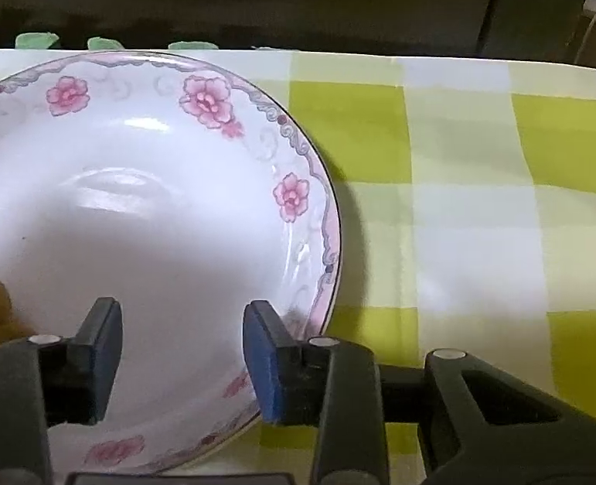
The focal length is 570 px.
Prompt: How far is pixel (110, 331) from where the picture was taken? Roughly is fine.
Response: Looks like 12 centimetres.

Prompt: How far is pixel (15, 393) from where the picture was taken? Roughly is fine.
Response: Looks like 7 centimetres.

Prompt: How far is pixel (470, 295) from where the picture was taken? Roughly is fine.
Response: Looks like 22 centimetres.

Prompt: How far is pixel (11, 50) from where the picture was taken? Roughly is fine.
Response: Looks like 27 centimetres.

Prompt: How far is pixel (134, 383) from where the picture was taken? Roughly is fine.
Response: Looks like 19 centimetres.

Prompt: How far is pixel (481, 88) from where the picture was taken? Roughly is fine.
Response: Looks like 27 centimetres.

